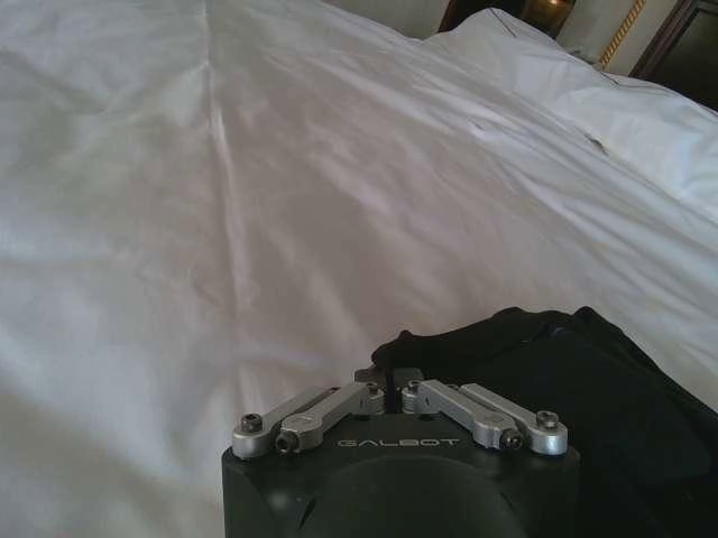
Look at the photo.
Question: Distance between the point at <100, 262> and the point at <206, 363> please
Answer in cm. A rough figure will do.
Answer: 8 cm

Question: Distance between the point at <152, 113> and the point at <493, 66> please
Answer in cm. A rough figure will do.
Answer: 100 cm

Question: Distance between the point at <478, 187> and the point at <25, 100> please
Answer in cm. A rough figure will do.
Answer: 40 cm

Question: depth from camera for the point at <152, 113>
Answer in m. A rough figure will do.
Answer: 0.36 m

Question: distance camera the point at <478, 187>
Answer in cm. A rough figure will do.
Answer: 46 cm

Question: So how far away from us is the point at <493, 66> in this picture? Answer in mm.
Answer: 1119 mm

